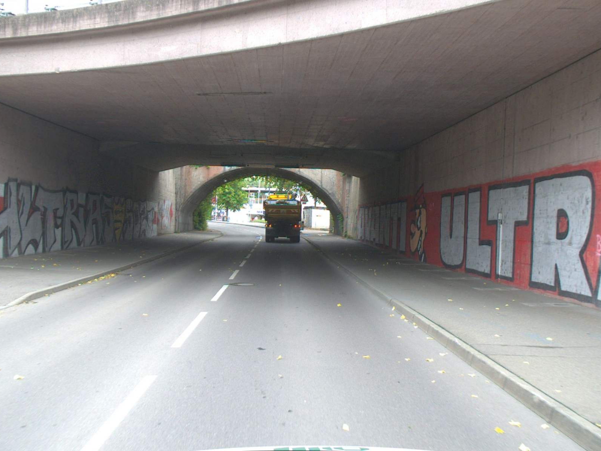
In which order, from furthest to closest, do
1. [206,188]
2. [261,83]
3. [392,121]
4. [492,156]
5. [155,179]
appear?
[206,188] > [155,179] > [392,121] > [492,156] > [261,83]

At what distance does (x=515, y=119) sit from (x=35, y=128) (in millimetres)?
15144

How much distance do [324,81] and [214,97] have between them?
349 cm

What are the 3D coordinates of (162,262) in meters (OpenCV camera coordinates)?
(-5.09, 1.31, 22.21)

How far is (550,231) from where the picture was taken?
42.4 ft

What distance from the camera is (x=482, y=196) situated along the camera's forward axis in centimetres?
1724

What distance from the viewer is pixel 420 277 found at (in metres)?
16.9

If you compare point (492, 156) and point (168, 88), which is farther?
point (492, 156)

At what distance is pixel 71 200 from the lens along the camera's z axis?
2395 cm

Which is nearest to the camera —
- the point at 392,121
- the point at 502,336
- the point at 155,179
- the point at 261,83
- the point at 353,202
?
the point at 502,336

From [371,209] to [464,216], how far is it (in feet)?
61.3

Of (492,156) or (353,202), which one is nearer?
(492,156)

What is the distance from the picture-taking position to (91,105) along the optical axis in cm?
1765

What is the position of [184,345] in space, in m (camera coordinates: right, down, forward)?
(-1.48, 1.47, 7.74)

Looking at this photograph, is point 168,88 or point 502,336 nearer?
point 502,336

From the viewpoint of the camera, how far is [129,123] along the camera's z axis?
21.4 m

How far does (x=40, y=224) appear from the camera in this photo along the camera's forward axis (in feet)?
68.6

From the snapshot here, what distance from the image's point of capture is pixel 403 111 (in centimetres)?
1782

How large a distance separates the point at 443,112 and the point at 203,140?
39.2 feet

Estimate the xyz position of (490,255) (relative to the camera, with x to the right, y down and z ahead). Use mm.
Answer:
(5145, 766, 16575)

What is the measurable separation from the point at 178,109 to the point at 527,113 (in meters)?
9.78

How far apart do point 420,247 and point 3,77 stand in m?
16.1

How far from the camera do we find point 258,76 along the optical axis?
1347 cm
